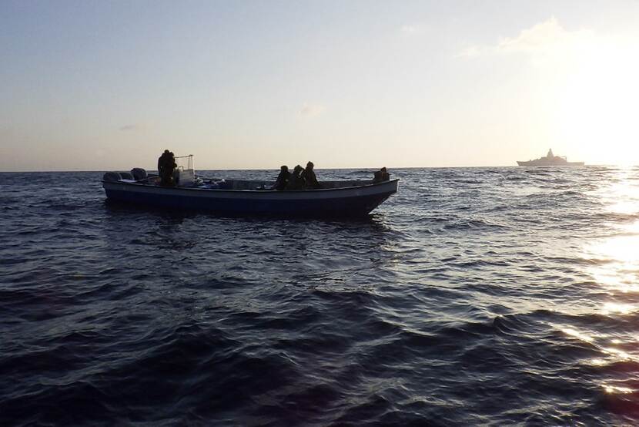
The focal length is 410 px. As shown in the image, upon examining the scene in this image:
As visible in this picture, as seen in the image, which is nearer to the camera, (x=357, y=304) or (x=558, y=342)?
(x=558, y=342)

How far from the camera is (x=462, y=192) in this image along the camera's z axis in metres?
43.7

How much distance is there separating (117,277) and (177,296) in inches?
102

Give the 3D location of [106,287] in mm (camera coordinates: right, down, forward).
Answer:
(-5139, 1775, 9781)

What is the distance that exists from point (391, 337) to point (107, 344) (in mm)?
4616

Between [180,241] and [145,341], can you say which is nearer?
[145,341]

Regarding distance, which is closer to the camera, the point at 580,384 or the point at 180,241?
the point at 580,384

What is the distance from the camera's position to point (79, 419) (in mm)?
4574

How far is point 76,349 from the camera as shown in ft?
20.7

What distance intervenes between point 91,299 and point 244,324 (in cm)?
389

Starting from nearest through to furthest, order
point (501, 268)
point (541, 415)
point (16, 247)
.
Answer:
point (541, 415) < point (501, 268) < point (16, 247)

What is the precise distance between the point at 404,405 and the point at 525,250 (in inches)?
453

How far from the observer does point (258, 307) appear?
8.34 meters

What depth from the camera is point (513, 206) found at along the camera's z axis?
94.3 ft

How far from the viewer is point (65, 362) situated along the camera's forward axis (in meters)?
5.90

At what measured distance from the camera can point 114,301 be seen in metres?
8.66

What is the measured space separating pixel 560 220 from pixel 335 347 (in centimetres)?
1962

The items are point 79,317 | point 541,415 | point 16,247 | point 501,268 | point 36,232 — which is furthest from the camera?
point 36,232

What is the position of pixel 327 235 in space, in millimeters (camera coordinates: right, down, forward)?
(355, 965, 17812)

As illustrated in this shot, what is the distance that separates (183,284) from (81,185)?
5967 cm

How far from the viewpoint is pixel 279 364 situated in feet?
18.9

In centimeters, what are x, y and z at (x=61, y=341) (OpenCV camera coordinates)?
(-419, 207, 659)

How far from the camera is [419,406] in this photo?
481cm
